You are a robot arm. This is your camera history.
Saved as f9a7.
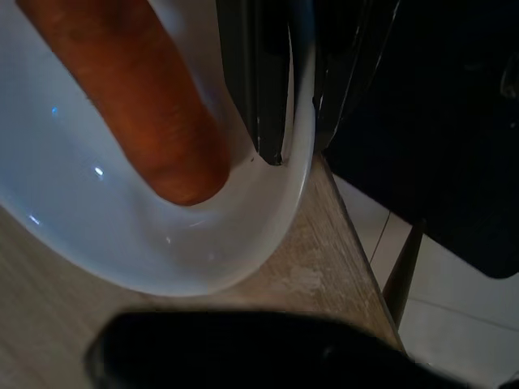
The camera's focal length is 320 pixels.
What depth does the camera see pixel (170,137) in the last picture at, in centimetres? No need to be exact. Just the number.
12
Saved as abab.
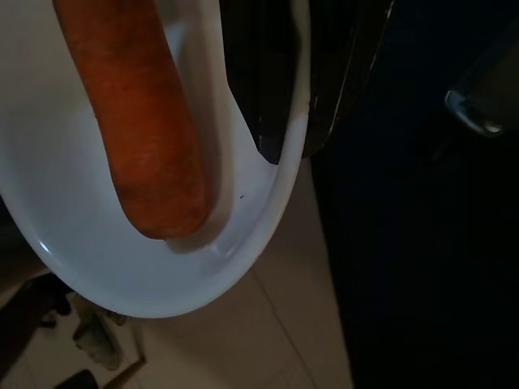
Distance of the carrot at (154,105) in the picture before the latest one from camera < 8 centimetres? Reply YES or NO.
NO
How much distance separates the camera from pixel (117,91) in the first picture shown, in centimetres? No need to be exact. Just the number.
11
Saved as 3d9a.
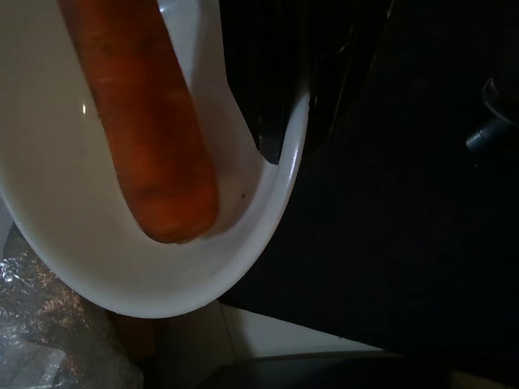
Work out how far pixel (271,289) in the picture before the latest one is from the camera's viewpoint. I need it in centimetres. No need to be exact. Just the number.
87
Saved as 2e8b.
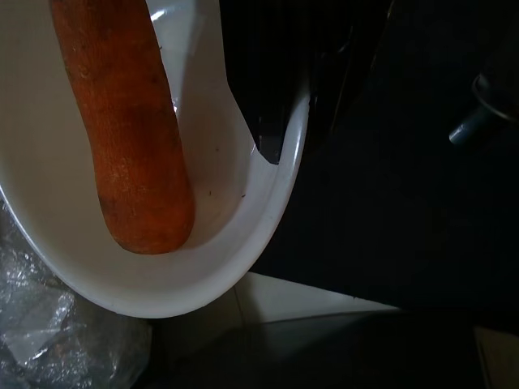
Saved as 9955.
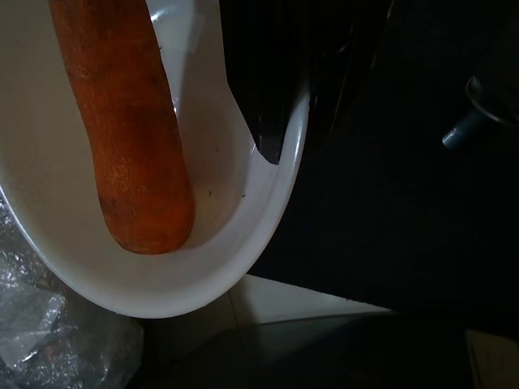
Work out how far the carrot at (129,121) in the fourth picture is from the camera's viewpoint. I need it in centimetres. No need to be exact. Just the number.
10
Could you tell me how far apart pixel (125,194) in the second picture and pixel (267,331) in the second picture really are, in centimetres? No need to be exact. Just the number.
85
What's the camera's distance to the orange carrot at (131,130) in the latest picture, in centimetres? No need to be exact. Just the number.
11
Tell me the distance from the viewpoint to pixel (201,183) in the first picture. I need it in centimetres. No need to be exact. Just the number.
14
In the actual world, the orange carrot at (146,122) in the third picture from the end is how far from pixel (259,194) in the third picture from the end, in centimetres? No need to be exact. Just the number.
4
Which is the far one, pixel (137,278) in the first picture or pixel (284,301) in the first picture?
pixel (284,301) in the first picture
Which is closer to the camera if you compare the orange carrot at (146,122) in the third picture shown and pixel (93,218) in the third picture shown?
orange carrot at (146,122) in the third picture shown
